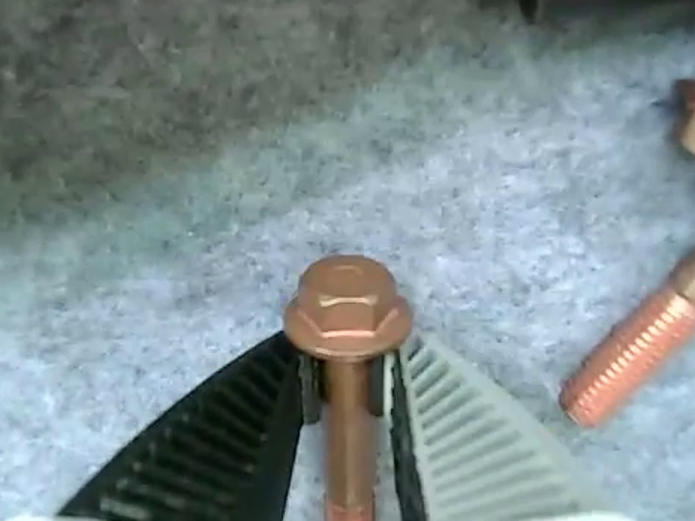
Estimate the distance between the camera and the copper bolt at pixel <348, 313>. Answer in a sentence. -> Looking through the camera, the copper bolt at pixel <348, 313> is about 0.100 m away.
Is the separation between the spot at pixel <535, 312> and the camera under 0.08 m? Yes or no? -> no
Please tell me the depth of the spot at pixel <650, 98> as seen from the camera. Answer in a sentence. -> The spot at pixel <650, 98> appears at a camera distance of 0.094 m.
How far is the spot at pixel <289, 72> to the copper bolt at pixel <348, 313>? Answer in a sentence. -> The actual distance between the spot at pixel <289, 72> and the copper bolt at pixel <348, 313> is close to 0.036 m.
